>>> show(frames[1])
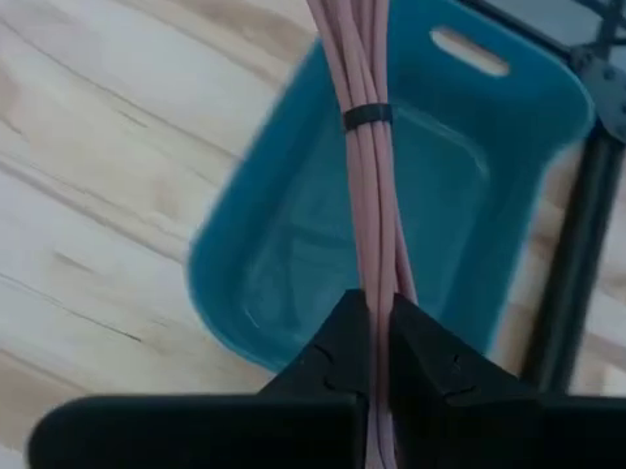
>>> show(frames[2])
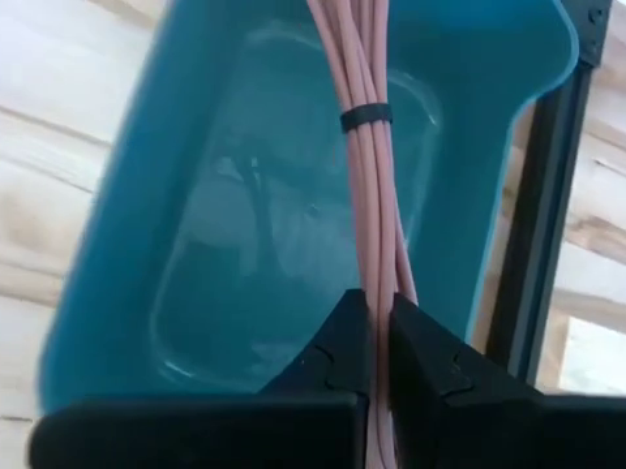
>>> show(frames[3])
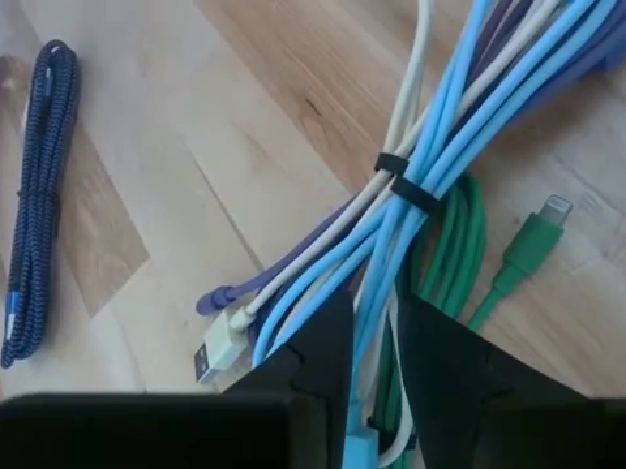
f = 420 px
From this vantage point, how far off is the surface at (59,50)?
22.1 cm or so.
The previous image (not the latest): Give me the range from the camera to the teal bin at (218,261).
The camera is 19.6 cm from the teal bin at (218,261).
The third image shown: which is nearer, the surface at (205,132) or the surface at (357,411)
Going with the surface at (357,411).
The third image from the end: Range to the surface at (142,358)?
It's 22.3 cm away.
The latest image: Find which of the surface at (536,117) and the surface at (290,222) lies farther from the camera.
I'd go with the surface at (290,222).
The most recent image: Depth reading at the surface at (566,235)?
11.1 cm.
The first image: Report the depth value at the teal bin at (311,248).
About 25.2 cm.
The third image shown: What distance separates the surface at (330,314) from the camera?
Approximately 9.0 cm.
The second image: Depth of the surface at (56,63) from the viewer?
18.7 cm or so.
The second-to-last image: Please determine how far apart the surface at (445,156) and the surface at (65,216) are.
~18.1 cm
